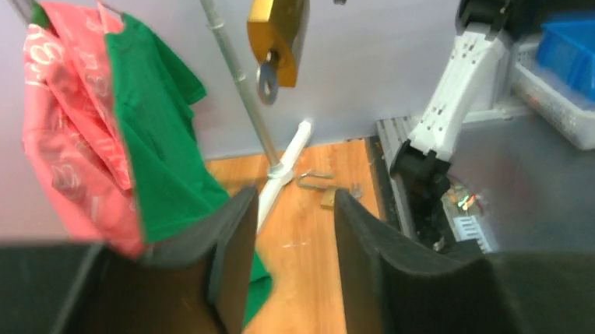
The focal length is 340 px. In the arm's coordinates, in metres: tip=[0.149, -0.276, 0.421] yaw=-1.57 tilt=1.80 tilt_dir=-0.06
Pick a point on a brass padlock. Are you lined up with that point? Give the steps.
Brass padlock: at (276, 24)
Where the gripper would land if it went straight down: below the picture
Error right in the picture ~ 0.008 m
Error up in the picture ~ 0.020 m
Picture right, in the arm's axes = (cos(yaw), sin(yaw)) = (cos(-1.57), sin(-1.57)) = (0.001, -1.000)
Picture up, in the arm's axes = (-sin(yaw), cos(yaw)) = (1.000, 0.001)
Move = error right * picture right + error up * picture up = 0.008 * (0.001, -1.000) + 0.020 * (1.000, 0.001) = (0.020, -0.008) m
Goal = tip + move = (0.149, -0.276) + (0.020, -0.008) = (0.169, -0.284) m
Distance to move = sqrt(0.020**2 + (-0.008)**2) = 0.022 m
Lined up (within 0.02 m)? 0.022 >= 0.02, so no
